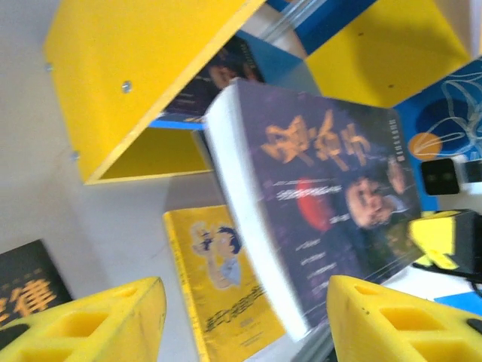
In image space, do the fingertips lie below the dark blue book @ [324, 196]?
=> yes
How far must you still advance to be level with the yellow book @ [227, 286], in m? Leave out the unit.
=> 0.23
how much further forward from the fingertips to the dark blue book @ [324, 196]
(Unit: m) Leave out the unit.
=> 0.11
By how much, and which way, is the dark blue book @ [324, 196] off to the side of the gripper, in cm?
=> right: 5
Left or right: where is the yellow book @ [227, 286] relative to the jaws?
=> left
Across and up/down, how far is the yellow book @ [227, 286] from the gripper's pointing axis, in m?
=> left: 0.02 / down: 0.24
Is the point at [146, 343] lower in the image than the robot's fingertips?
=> yes
